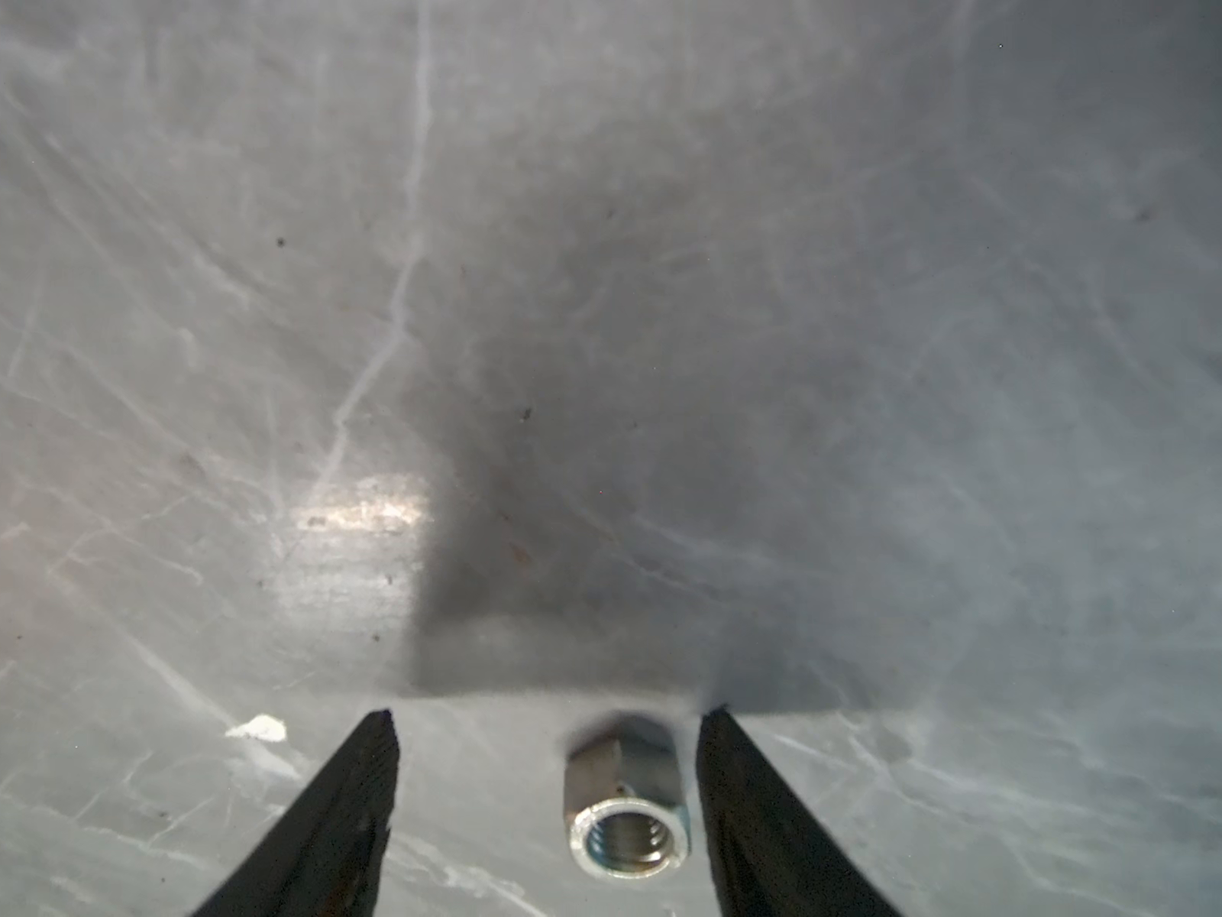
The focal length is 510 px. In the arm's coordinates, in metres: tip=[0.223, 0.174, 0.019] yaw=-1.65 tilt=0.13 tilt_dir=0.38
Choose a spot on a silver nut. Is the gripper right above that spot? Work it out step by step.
Silver nut: pixel (628, 802)
Where the gripper would land: (554, 700)
Gap right in the picture ≈ 0.015 m
Gap up in the picture ≈ -0.011 m
Picture right, in the arm's axes = (cos(yaw), sin(yaw)) = (cos(-1.65), sin(-1.65)) = (-0.079, -0.997)
Picture up, in the arm's axes = (-sin(yaw), cos(yaw)) = (0.997, -0.079)
Move = gap right · picture right + gap up · picture up = 0.015 · (-0.079, -0.997) + (-0.011) · (0.997, -0.079) = (-0.012, -0.014) m
Target = tip + move = (0.223, 0.174) + (-0.012, -0.014) = (0.211, 0.160) m
Distance to move = √((-0.012)² + (-0.014)²) = 0.018 m
Lined up (within 0.02 m)? 0.018 < 0.02, so yes
